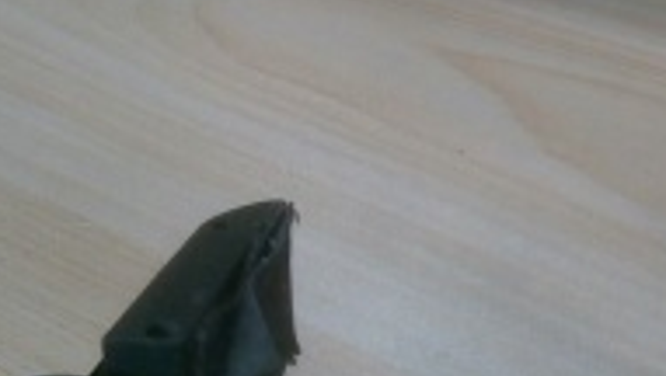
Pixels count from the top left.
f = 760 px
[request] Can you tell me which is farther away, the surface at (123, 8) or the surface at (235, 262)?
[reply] the surface at (123, 8)
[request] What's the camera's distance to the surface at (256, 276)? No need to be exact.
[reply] 3 inches
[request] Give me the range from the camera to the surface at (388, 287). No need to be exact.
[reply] 5 inches
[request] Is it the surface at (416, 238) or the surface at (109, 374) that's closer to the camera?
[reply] the surface at (109, 374)
